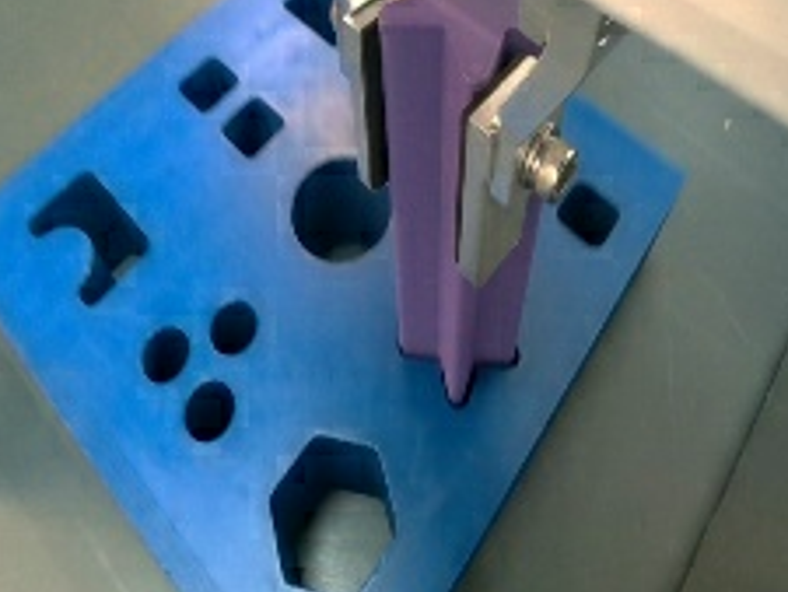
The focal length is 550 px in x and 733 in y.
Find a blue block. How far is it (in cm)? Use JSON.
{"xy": [264, 446], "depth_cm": 19.5}
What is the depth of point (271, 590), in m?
0.176
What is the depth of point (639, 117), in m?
0.324
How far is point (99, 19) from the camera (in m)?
0.355
